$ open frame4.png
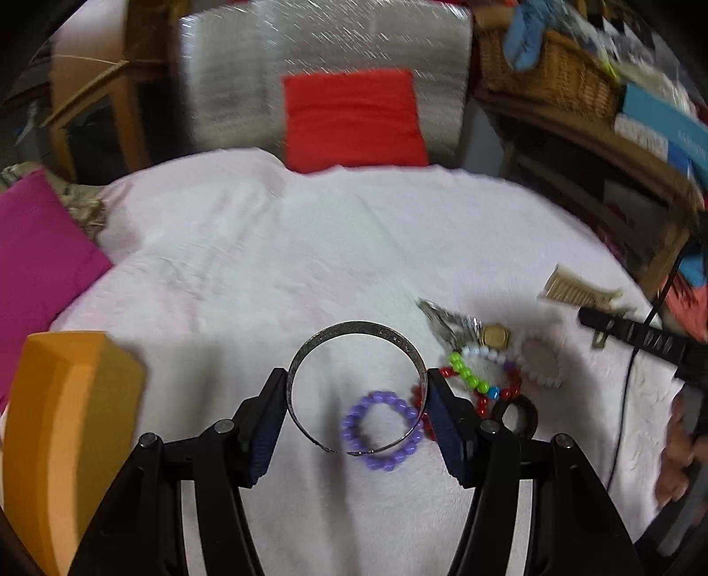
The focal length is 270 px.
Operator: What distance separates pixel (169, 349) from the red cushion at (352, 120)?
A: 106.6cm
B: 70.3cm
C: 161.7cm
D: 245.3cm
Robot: B: 70.3cm
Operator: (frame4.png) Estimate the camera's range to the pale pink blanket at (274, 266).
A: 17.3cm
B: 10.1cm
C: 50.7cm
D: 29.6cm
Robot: D: 29.6cm
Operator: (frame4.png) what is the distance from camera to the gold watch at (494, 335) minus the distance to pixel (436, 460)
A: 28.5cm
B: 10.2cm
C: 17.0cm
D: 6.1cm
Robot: D: 6.1cm
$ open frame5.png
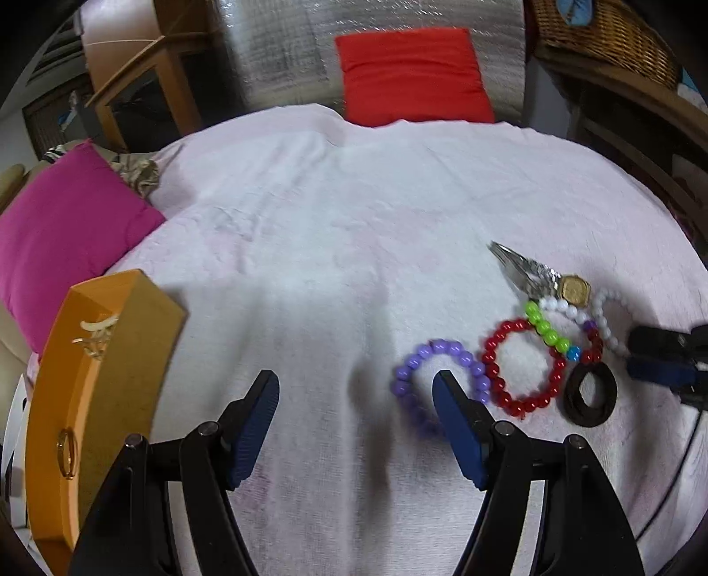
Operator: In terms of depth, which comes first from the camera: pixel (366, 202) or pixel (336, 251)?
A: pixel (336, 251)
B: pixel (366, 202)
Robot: A: pixel (336, 251)
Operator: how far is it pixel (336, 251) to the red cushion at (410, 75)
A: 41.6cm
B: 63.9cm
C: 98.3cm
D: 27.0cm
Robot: B: 63.9cm
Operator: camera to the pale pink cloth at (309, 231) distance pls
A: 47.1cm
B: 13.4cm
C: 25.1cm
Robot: C: 25.1cm
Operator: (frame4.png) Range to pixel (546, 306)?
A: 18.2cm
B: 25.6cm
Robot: B: 25.6cm
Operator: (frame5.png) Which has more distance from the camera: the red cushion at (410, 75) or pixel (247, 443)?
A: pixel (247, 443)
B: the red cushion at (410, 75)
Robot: B: the red cushion at (410, 75)
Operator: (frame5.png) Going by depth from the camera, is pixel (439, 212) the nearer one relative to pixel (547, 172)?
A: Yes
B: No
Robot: A: Yes
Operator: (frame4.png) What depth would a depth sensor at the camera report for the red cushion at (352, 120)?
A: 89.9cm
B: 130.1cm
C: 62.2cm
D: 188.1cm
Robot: C: 62.2cm
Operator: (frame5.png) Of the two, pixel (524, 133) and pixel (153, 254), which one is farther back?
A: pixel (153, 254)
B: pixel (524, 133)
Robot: B: pixel (524, 133)
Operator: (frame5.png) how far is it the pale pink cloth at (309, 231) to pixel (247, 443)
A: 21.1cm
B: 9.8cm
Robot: A: 21.1cm
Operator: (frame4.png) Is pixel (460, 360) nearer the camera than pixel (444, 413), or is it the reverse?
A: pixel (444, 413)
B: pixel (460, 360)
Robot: A: pixel (444, 413)
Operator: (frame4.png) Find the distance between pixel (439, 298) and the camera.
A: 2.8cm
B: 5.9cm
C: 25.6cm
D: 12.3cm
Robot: C: 25.6cm
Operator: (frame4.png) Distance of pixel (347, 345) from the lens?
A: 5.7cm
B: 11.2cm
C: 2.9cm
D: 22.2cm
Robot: D: 22.2cm
